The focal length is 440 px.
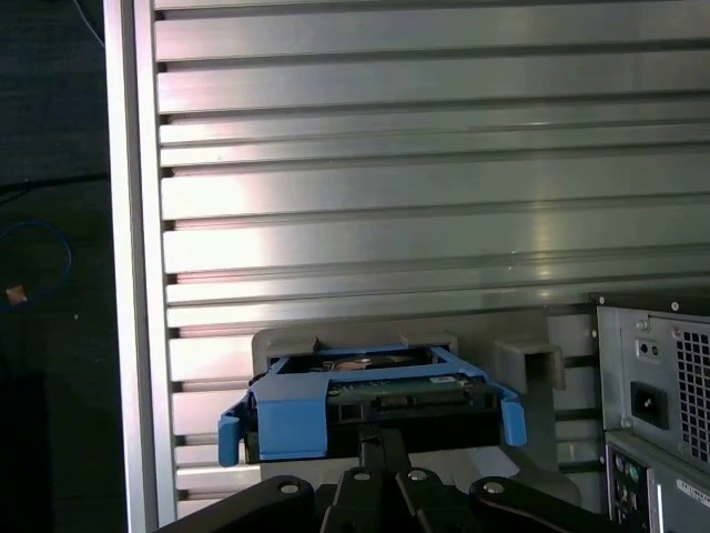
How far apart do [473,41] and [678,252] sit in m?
0.225

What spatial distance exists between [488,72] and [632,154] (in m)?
0.128

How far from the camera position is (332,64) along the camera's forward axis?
328 millimetres

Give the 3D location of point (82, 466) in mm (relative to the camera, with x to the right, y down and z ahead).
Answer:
(-697, 498, 1107)

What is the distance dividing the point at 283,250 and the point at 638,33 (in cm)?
31.9

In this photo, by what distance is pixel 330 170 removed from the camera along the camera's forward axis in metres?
0.327

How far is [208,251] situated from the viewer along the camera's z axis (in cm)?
32.4

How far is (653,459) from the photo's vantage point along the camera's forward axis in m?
0.269

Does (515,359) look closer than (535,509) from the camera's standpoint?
No

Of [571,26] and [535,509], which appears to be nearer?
[535,509]

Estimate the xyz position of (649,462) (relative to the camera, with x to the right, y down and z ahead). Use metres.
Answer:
(0.184, 0.119, 0.272)

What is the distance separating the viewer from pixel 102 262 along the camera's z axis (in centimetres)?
112.1

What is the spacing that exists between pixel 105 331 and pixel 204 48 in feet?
3.284

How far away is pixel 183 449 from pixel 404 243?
0.222 metres

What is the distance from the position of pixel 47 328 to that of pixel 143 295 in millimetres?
1021

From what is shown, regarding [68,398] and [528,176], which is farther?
[68,398]

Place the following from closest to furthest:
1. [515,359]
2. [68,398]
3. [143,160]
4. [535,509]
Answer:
[535,509]
[515,359]
[143,160]
[68,398]

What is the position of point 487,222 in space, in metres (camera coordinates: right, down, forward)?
(0.099, -0.037, 0.329)

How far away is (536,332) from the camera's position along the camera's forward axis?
325mm

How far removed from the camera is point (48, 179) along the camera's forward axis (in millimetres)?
1033

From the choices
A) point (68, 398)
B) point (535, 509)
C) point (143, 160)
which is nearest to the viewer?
point (535, 509)

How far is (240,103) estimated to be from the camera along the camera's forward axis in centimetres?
32.6

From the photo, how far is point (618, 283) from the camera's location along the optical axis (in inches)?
13.04
